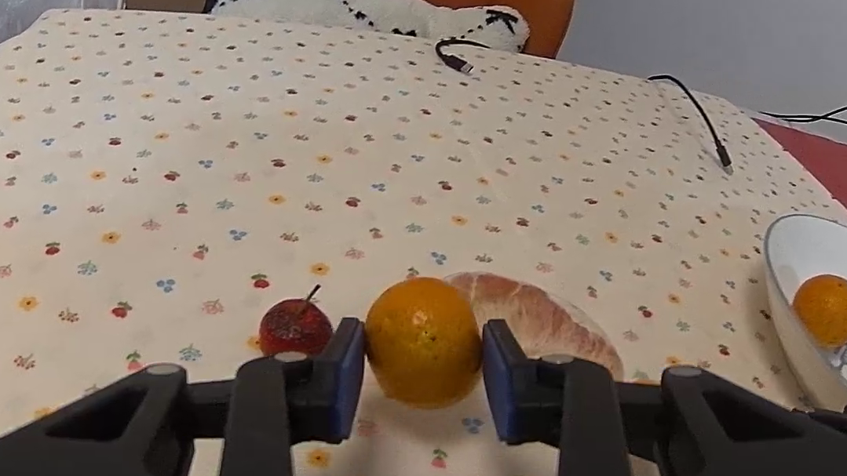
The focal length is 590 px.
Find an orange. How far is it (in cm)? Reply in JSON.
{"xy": [422, 327], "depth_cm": 15.5}
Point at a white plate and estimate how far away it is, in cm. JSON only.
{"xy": [801, 245], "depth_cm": 30.7}
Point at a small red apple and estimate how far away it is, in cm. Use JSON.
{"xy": [291, 323], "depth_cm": 18.5}
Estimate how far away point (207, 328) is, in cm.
19.6
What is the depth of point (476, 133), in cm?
37.7
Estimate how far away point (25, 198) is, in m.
0.218
